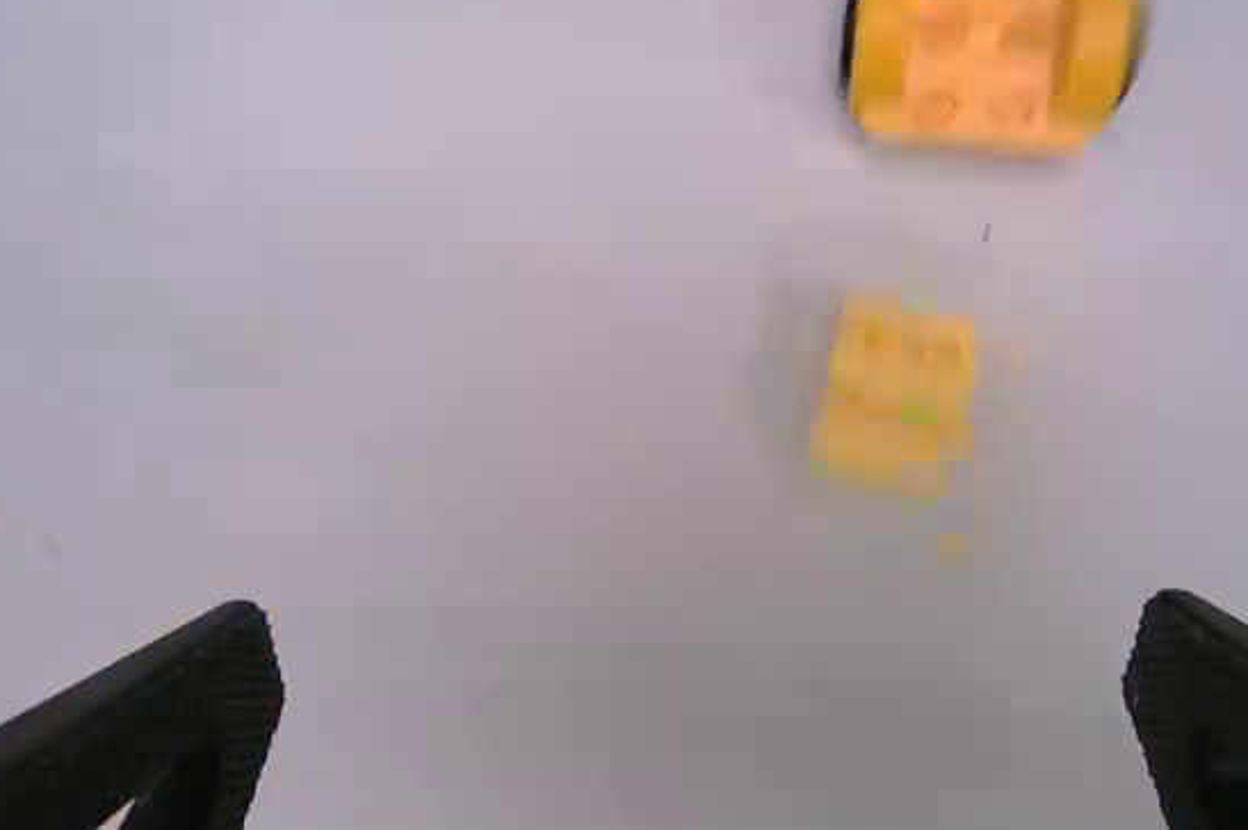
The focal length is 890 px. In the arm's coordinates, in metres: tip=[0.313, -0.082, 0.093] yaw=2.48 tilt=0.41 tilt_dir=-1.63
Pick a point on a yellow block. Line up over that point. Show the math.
Yellow block: pixel (893, 395)
Going straight down, the gripper lands at: (827, 403)
Offset right in the picture ≈ 0.015 m
Offset up in the picture ≈ 0.003 m
Picture right, in the arm's axes = (cos(yaw), sin(yaw)) = (cos(2.48), sin(2.48)) = (-0.789, 0.614)
Picture up, in the arm's axes = (-sin(yaw), cos(yaw)) = (-0.614, -0.789)
Move = offset right · picture right + offset up · picture up = 0.015 · (-0.789, 0.614) + 0.003 · (-0.614, -0.789) = (-0.014, 0.007) m
Target = tip + move = (0.313, -0.082) + (-0.014, 0.007) = (0.299, -0.075) m
Distance to move = √((-0.014)² + 0.007²) = 0.016 m
Lined up already (within 0.02 m)? 0.016 < 0.02, so yes
